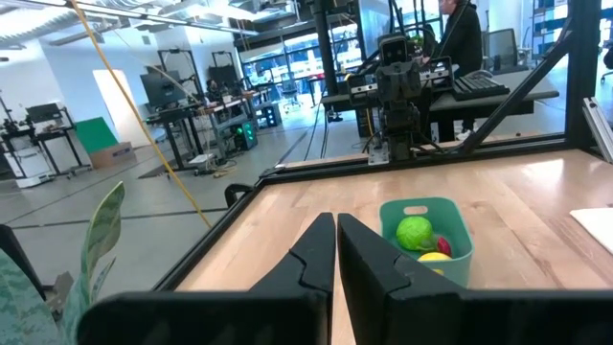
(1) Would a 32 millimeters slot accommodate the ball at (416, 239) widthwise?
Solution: No
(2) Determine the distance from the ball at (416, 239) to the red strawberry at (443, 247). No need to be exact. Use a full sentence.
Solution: The real-world distance between the ball at (416, 239) and the red strawberry at (443, 247) is approximately 35 millimeters.
